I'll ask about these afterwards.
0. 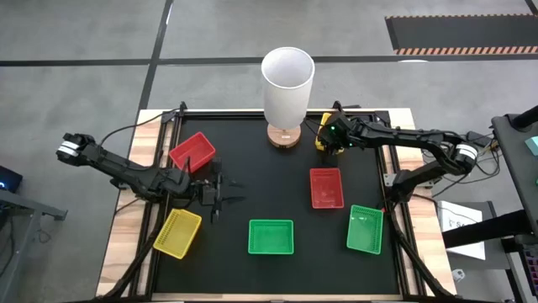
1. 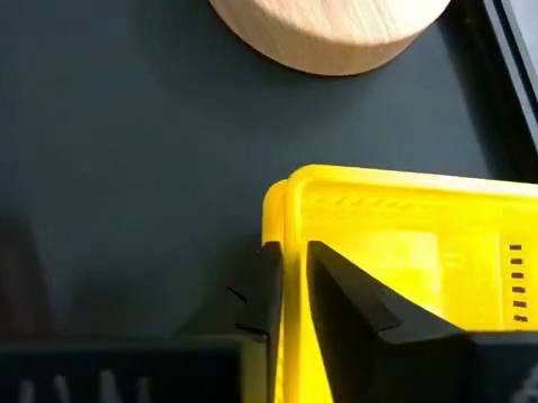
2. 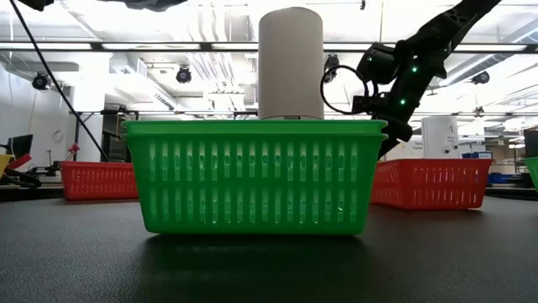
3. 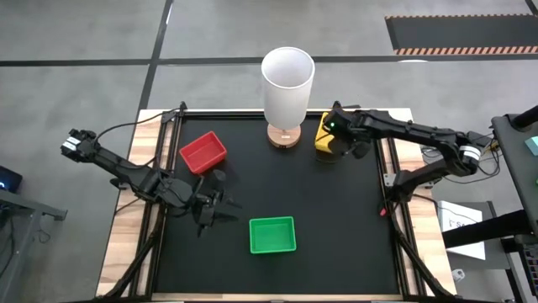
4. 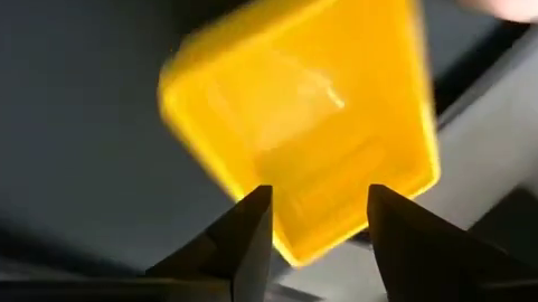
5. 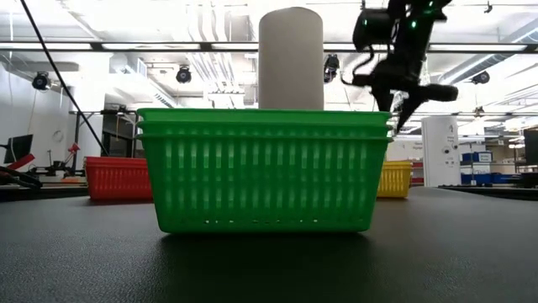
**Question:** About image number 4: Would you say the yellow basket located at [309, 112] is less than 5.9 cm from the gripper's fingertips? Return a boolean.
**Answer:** false

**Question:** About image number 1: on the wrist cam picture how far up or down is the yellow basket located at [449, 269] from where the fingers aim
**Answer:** 3.0 cm down in the wrist view.

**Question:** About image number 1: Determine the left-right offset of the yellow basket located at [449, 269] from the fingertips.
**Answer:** Probably 7.0 cm right.

